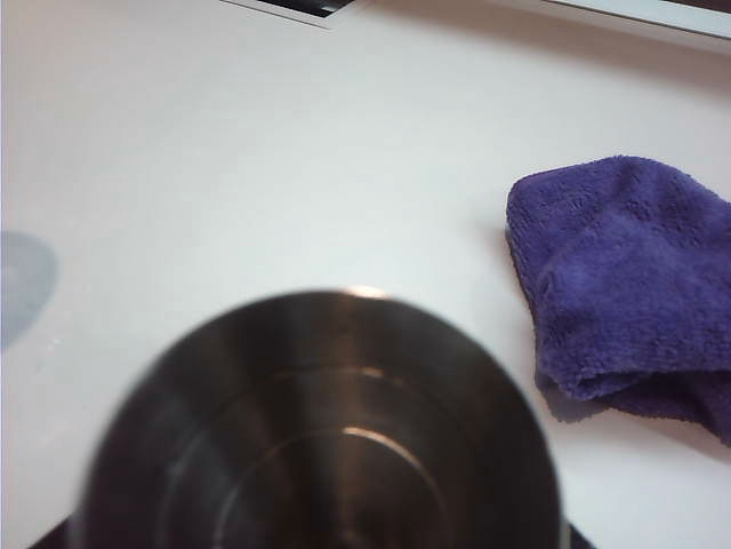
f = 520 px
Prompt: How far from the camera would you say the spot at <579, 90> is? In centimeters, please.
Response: 35.2 cm

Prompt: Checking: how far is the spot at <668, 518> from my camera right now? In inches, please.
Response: 6.4 in

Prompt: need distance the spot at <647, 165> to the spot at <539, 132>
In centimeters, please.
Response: 10.1 cm

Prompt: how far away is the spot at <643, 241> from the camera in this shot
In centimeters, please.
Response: 20.0 cm

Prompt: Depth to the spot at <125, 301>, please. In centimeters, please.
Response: 22.0 cm

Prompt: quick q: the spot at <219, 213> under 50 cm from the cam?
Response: Yes

